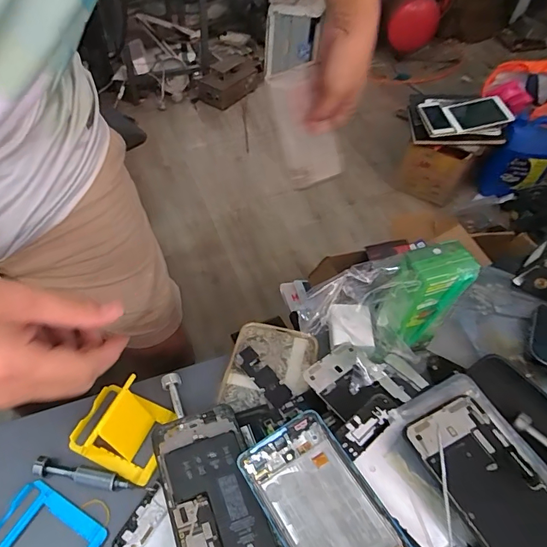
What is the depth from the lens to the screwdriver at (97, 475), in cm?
36.6
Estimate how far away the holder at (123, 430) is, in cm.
37.5
